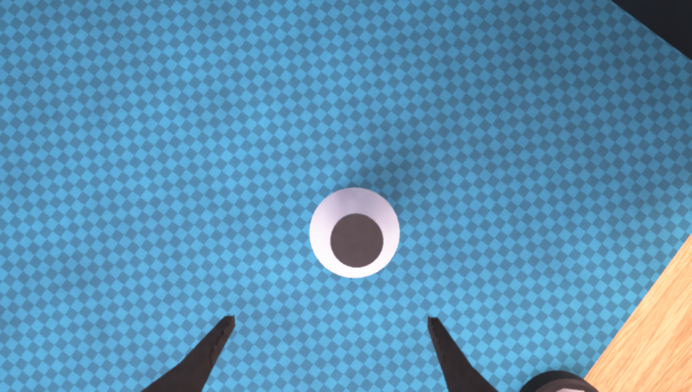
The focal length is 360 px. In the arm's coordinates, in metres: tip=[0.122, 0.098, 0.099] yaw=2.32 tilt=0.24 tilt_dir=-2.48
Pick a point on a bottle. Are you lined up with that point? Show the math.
Bottle: pixel (354, 232)
Going straight down, the gripper lands at: (336, 273)
Gap right in the picture ≈ 0.011 m
Gap up in the picture ≈ 0.034 m
Picture right, in the arm's axes = (cos(yaw), sin(yaw)) = (cos(2.32), sin(2.32)) = (-0.681, 0.732)
Picture up, in the arm's axes = (-sin(yaw), cos(yaw)) = (-0.732, -0.681)
Move = gap right × picture right + gap up × picture up = 0.011 × (-0.681, 0.732) + 0.034 × (-0.732, -0.681) = (-0.032, -0.015) m
Target = tip + move = (0.122, 0.098) + (-0.032, -0.015) = (0.090, 0.083) m
Distance to move = √((-0.032)² + (-0.015)²) = 0.035 m
Lined up (within 0.02 m)? 0.035 ≥ 0.02, so no
